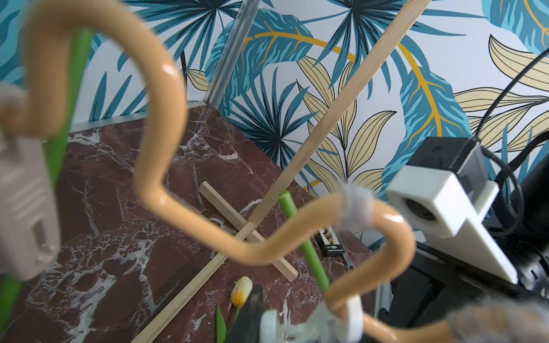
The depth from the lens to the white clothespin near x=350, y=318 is 7.3 cm.
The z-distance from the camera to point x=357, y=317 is 7.3 cm.
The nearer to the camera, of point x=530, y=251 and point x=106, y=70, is point x=530, y=251.
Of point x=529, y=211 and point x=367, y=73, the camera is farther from point x=367, y=73.
